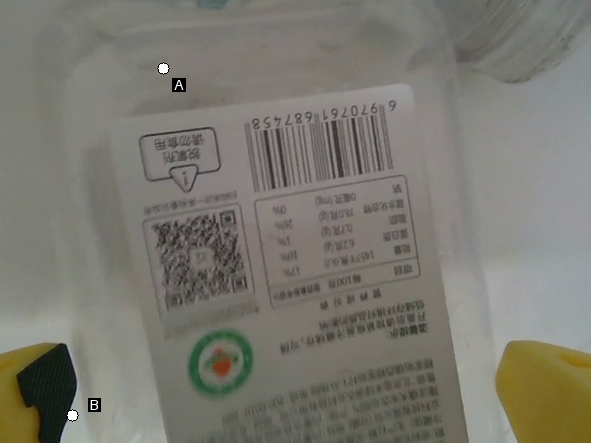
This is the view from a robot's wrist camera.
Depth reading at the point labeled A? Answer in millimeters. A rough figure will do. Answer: around 125 millimeters
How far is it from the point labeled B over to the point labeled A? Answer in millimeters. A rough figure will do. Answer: around 109 millimeters
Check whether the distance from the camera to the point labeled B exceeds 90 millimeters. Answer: yes
